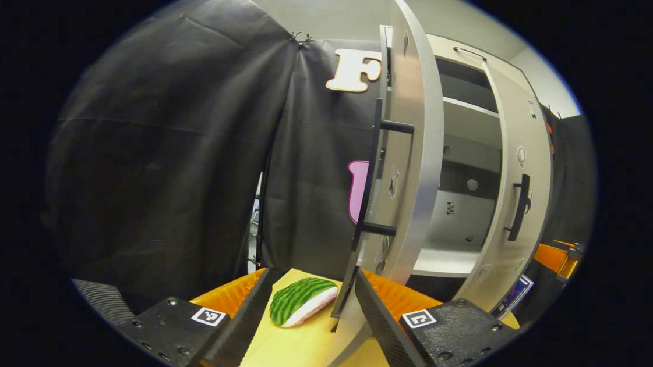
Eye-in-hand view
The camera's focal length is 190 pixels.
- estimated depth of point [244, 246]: 667 millimeters
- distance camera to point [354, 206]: 684 millimeters
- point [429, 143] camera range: 107 millimeters
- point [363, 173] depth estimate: 672 millimeters
